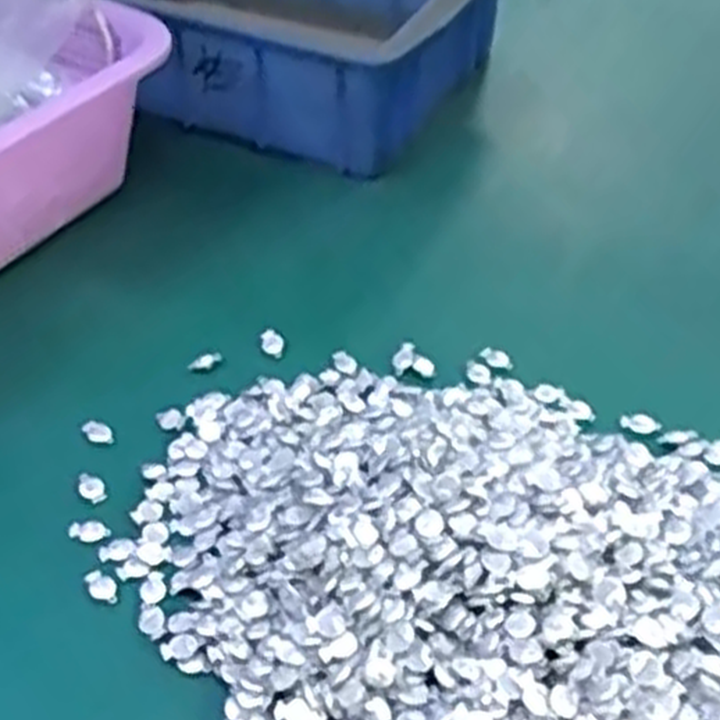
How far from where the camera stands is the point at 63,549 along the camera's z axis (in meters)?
0.346

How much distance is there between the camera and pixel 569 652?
0.294 metres

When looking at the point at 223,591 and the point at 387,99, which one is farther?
the point at 387,99

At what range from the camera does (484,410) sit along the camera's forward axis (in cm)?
39.2

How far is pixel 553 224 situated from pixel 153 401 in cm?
20.7

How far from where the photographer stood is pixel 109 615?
33.2cm

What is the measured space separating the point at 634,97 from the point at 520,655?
383mm

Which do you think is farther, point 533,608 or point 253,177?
point 253,177

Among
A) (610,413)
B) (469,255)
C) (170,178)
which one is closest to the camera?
(610,413)

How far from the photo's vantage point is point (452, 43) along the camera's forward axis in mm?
554

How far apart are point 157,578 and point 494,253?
0.218 m

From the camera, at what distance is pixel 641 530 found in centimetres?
32.9

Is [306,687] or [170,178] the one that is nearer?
[306,687]

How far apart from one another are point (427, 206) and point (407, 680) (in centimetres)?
26.2

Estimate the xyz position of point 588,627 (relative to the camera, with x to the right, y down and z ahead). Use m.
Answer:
(0.064, 0.076, 0.301)

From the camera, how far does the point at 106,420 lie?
15.44 inches

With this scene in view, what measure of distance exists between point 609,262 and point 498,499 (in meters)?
0.178

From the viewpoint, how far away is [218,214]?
0.492m

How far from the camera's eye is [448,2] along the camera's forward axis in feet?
1.689

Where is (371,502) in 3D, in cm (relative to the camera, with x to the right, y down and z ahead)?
(0.3, 4.5, 33.0)

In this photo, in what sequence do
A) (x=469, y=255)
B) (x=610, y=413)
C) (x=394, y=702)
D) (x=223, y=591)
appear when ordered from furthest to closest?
(x=469, y=255), (x=610, y=413), (x=223, y=591), (x=394, y=702)

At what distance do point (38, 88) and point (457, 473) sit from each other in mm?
268

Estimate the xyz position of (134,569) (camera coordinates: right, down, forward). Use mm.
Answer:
(-76, 71, 346)
